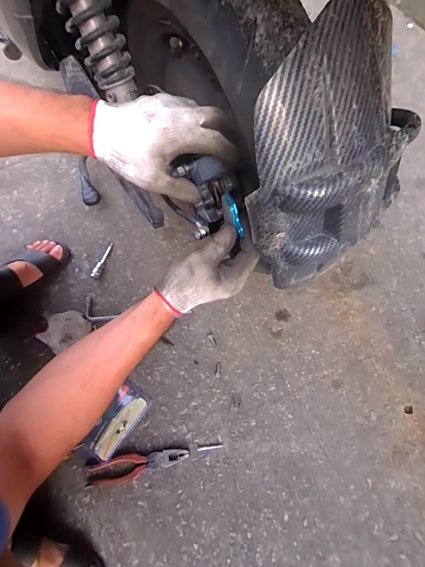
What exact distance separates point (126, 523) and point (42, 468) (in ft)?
1.117

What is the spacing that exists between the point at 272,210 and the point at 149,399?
48.5 centimetres

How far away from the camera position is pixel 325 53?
198 millimetres

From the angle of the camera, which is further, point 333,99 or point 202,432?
point 202,432

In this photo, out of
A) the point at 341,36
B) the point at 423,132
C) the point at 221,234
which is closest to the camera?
the point at 341,36

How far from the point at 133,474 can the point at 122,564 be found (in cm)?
14.5

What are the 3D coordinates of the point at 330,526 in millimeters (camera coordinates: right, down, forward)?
(215, 440, 525)

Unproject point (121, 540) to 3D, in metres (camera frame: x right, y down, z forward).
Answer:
(-0.166, 0.468, 0.527)

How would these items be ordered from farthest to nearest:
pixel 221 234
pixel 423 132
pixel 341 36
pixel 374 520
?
pixel 423 132 > pixel 374 520 > pixel 221 234 > pixel 341 36

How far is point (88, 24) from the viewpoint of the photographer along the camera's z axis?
1.017 ft

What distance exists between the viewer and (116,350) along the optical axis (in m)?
0.333

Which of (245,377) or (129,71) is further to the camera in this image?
(245,377)

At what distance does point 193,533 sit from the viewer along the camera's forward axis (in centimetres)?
52.9

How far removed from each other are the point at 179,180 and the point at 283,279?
17.2 cm

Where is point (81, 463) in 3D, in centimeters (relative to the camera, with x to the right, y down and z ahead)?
(-25.6, 35.4, 56.8)

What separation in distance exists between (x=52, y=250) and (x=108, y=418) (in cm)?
40.7

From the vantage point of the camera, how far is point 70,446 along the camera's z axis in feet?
1.069

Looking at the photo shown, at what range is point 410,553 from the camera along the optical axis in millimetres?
498

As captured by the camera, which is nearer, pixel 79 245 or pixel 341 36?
pixel 341 36

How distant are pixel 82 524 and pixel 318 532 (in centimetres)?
43.5

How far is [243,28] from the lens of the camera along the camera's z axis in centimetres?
24.0

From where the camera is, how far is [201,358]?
0.617 meters

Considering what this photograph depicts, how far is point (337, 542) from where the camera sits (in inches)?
20.26
